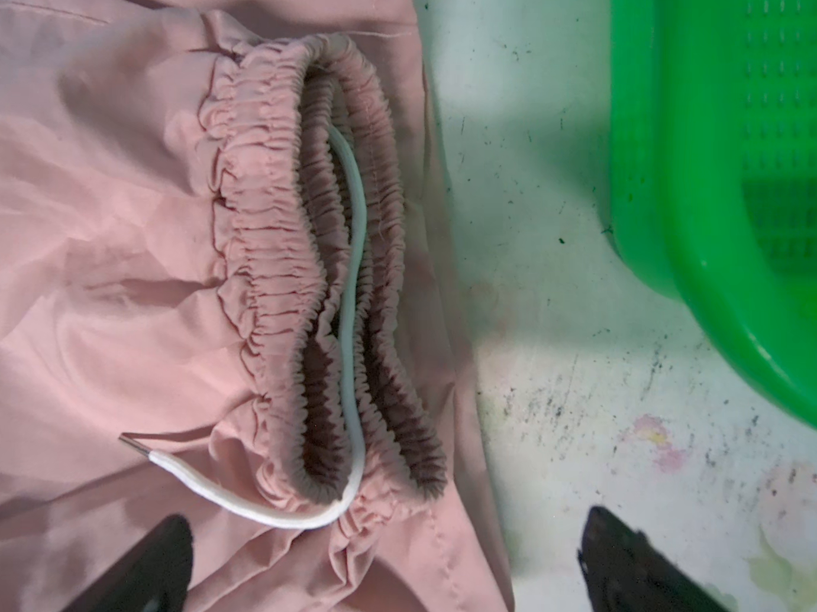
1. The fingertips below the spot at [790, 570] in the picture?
no
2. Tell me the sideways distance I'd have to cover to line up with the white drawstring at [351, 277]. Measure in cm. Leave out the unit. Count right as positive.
-0.8
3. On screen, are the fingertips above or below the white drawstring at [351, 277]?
below
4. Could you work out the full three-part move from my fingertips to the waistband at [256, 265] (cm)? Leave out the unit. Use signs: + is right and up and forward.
[-4.0, +3.5, +6.6]
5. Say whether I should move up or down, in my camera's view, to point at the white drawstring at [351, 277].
up
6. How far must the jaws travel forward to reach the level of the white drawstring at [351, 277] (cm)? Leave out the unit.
7.1
